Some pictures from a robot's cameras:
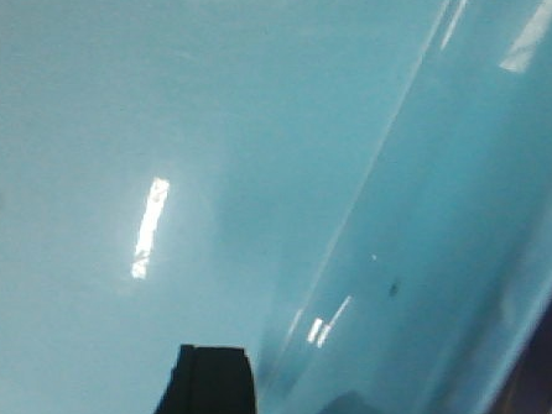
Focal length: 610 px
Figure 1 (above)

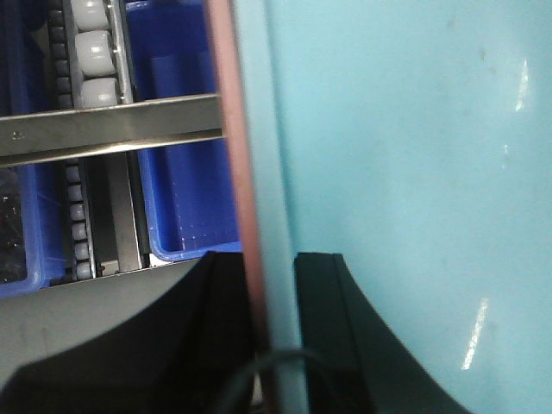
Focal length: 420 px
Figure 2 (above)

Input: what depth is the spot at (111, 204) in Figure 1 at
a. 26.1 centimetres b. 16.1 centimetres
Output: b
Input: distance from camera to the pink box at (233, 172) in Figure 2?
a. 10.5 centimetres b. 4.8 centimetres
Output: a
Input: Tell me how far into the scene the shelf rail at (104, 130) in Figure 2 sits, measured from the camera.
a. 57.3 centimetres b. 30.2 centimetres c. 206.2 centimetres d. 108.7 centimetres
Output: b
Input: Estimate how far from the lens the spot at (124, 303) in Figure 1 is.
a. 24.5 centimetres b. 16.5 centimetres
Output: b
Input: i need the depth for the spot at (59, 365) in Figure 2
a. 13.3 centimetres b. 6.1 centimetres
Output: b
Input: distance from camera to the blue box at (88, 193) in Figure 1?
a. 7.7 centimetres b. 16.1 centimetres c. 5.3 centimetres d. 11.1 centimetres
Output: b
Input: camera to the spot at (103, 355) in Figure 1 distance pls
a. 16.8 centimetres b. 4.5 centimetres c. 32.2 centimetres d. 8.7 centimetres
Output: a
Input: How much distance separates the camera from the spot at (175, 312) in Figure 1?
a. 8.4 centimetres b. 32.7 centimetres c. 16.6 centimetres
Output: c
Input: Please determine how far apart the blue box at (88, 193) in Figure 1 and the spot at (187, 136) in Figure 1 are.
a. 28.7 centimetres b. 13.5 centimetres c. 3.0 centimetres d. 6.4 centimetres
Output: c
